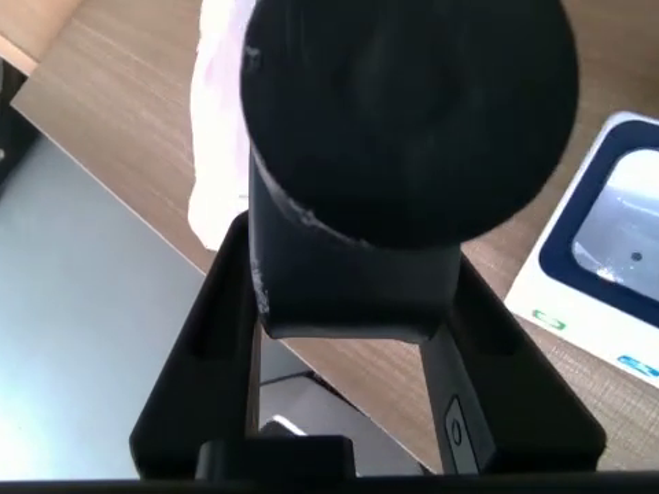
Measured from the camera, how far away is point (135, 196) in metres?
0.424

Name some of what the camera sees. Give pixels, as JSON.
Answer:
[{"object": "dark bottle", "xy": [405, 124]}]

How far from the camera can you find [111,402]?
1.174 m

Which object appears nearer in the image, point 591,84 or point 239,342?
point 239,342

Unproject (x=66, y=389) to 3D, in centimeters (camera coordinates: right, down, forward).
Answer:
(-75.5, 40.9, 122.7)

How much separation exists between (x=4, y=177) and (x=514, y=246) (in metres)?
1.745

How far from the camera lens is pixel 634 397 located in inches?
10.14

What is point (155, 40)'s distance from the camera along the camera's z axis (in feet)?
1.623

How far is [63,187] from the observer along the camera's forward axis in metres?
1.481

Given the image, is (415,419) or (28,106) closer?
(415,419)

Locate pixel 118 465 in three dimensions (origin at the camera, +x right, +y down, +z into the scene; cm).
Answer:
(-54.1, 56.3, 110.7)

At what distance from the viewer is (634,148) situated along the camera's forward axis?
23.4 cm

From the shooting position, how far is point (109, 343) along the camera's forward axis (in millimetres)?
1238

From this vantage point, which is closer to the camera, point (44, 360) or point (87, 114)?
point (87, 114)

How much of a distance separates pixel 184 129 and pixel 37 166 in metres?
1.459

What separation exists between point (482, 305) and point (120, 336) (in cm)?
132.6

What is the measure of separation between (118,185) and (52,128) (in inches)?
6.07

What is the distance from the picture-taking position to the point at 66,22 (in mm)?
554
